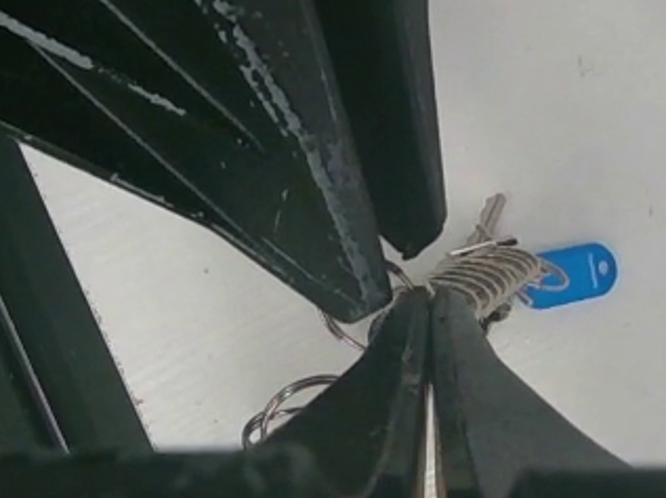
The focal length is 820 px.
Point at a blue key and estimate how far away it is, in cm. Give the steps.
Pixel: (580, 272)
Edges: (563, 248), (573, 302)
Span in pixels = √((573 - 563)² + (302 - 248)²) = 55 px
True span ≈ 2.2 cm
Distance = focal length · true span / span in pixels = 820 · 2.2 / 55 = 32.8 cm
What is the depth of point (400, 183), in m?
0.13
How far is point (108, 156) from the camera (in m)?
0.12
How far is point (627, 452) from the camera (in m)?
0.33
